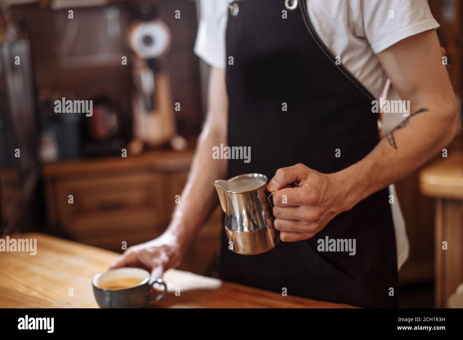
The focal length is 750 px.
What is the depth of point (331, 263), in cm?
121.2
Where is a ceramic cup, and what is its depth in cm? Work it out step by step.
Pixel: (126, 292)
Opposite edges: (93, 289), (166, 287)
Apparent size = √((166 - 93)² + (289 - 287)²) = 73 px
Physical size ≈ 11.0 cm
Distance = focal length × physical size / apparent size = 750 × 11.0 / 73 = 113.0 cm
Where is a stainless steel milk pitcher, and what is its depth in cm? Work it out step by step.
Pixel: (248, 213)
Opposite edges: (238, 176), (258, 253)
Apparent size = √((258 - 238)² + (253 - 176)²) = 80 px
Physical size ≈ 11.4 cm
Distance = focal length × physical size / apparent size = 750 × 11.4 / 80 = 106.9 cm
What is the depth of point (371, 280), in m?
1.211
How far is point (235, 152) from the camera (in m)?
1.274
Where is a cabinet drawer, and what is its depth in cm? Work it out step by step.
Pixel: (109, 194)
Opposite edges: (57, 198), (160, 189)
Apparent size = √((160 - 57)² + (198 - 189)²) = 103 px
Physical size ≈ 29.1 cm
Distance = focal length × physical size / apparent size = 750 × 29.1 / 103 = 211.9 cm
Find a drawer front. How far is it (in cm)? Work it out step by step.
Pixel: (112, 209)
Opposite edges: (58, 211), (164, 207)
Apparent size = √((164 - 58)² + (211 - 207)²) = 106 px
Physical size ≈ 29.8 cm
Distance = focal length × physical size / apparent size = 750 × 29.8 / 106 = 210.8 cm
